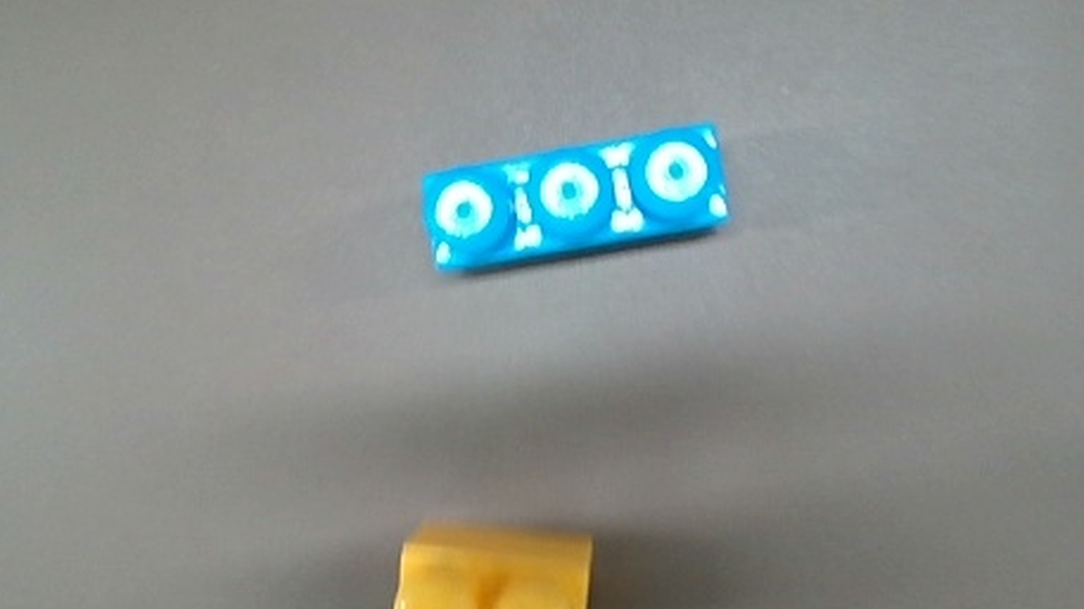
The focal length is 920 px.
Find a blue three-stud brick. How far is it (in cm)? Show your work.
Location: (648, 186)
Endpoints: (427, 226), (721, 174)
Apparent span = sqrt((721 - 427)**2 + (226 - 174)**2) = 299 px
Physical span ~ 9.0 cm
Distance = focal length * physical span / apparent span = 920 * 9.0 / 299 = 27.7 cm
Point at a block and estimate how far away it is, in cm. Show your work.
Location: (501, 593)
Endpoints: (400, 591), (584, 608)
Apparent span = sqrt((584 - 400)**2 + (608 - 591)**2) = 185 px
Physical span ~ 5.9 cm
Distance = focal length * physical span / apparent span = 920 * 5.9 / 185 = 29.3 cm
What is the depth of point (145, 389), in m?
0.347
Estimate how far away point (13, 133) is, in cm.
34.7
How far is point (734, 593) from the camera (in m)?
0.326
